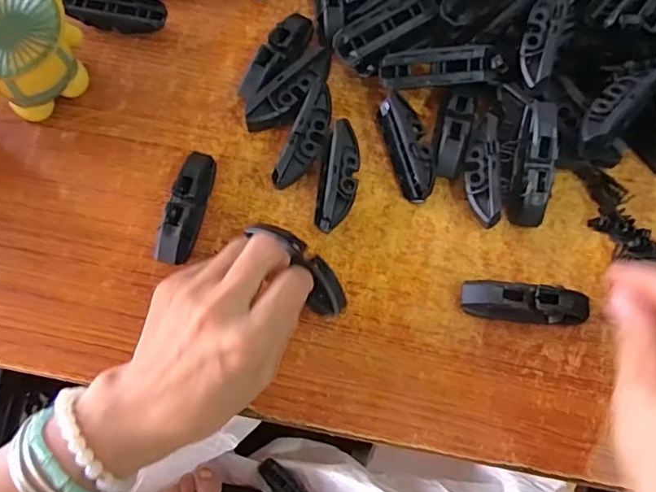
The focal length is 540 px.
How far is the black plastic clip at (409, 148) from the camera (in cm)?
34.1
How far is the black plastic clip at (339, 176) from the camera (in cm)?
33.3
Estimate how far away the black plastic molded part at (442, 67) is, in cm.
33.7
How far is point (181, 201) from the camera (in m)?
0.32
